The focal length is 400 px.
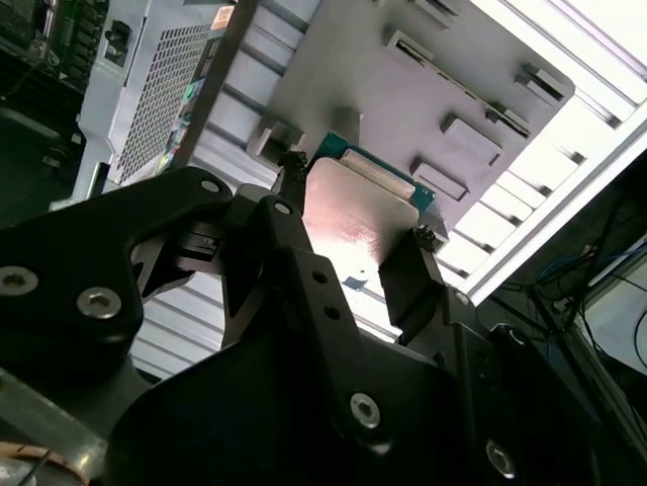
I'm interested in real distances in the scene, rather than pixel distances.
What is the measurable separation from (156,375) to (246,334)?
55.1cm

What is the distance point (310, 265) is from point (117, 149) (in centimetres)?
19.8

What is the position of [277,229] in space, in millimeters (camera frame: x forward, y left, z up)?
(99, 11, 3)

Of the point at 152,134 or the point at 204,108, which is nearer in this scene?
the point at 152,134

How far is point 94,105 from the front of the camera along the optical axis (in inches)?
8.06

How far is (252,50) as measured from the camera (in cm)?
34.5

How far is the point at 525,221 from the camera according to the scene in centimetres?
40.8

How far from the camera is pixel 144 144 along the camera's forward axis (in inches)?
11.17

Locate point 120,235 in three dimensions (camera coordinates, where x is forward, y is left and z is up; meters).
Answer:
(0.078, 0.039, 0.001)

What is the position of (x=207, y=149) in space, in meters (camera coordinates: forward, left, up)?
(0.395, 0.112, 0.090)

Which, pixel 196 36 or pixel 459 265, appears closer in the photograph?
pixel 196 36

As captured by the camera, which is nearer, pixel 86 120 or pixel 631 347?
pixel 86 120

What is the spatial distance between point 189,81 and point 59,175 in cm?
14.0

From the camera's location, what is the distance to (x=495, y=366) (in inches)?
3.55

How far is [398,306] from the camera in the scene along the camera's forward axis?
0.454 feet

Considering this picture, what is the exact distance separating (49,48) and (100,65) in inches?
7.86

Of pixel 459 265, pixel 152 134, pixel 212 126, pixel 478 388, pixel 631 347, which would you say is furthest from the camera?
pixel 631 347

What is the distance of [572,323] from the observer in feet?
3.635

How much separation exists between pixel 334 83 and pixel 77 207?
304mm

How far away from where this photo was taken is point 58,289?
2.44 inches

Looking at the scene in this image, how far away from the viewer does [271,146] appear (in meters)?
0.359

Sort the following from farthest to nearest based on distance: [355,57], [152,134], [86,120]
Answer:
[355,57] > [152,134] > [86,120]

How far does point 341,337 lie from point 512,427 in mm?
36
